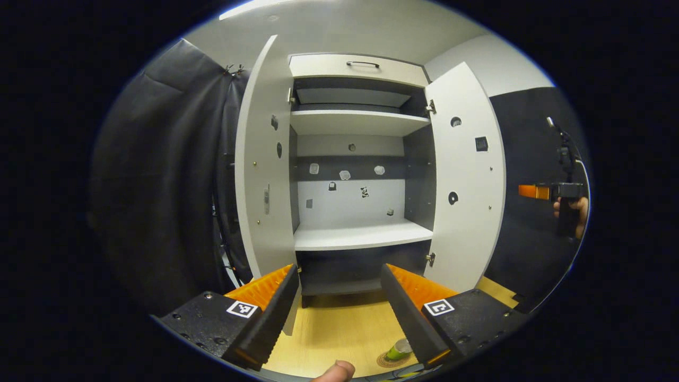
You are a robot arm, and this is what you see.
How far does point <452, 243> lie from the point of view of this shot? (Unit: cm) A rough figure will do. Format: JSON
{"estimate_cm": 38}
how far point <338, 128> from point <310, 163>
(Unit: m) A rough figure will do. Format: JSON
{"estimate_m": 0.20}
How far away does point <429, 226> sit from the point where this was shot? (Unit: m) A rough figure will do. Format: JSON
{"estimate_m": 0.54}
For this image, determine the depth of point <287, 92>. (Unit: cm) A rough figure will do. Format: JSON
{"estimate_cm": 37}
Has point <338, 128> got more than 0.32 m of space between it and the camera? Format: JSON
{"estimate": true}
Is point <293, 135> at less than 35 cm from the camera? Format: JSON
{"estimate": false}
